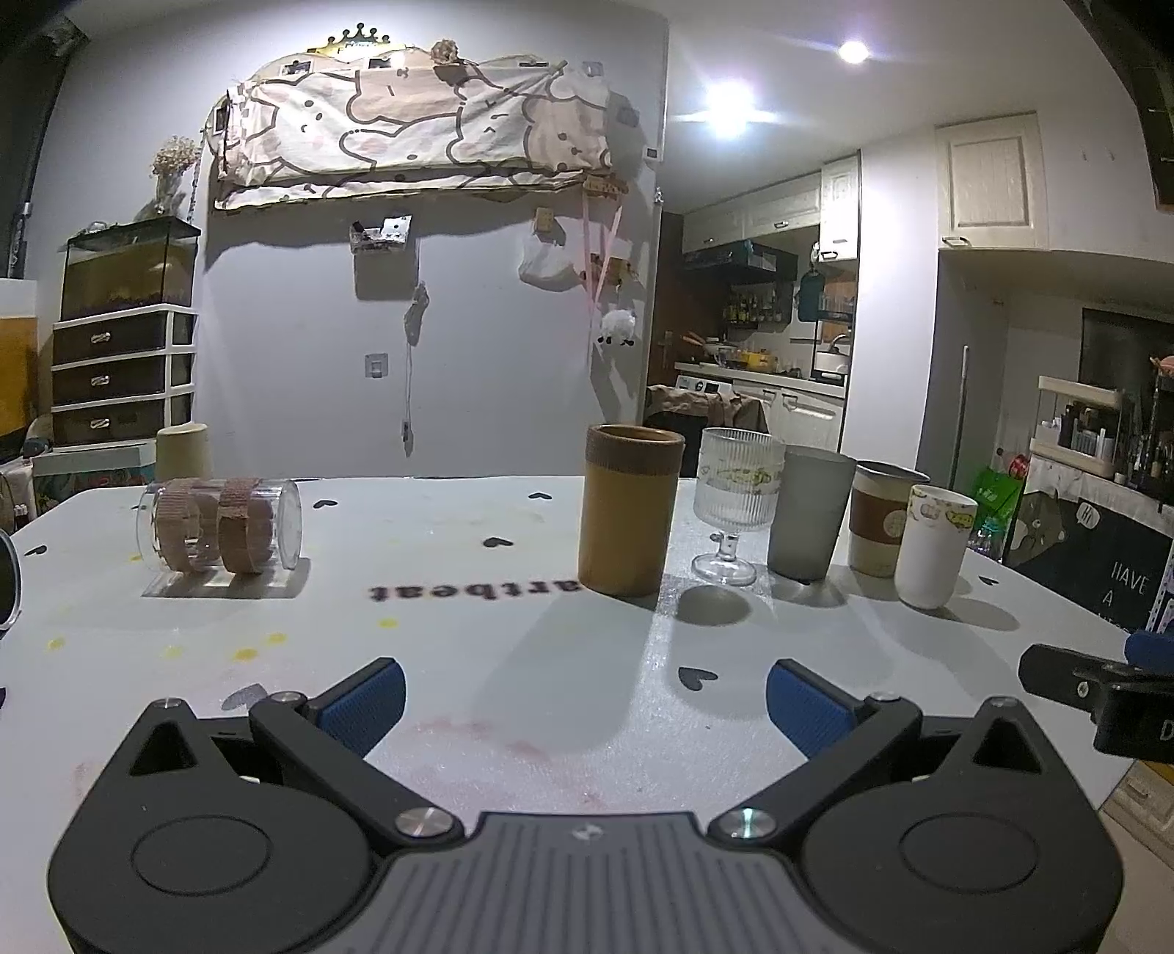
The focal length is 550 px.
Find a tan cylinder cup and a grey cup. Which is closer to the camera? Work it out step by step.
Tan cylinder cup: at (632, 511), depth ≈ 39.0 cm
Grey cup: at (811, 514), depth ≈ 44.8 cm
Comparison: 39.0 < 44.8
Answer: tan cylinder cup
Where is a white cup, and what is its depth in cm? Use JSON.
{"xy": [936, 547], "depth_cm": 39.2}
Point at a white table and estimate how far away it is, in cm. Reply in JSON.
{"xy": [514, 661], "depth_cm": 31.2}
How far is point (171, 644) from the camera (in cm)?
26.9
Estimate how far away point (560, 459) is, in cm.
136.4
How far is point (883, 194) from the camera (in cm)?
157.3
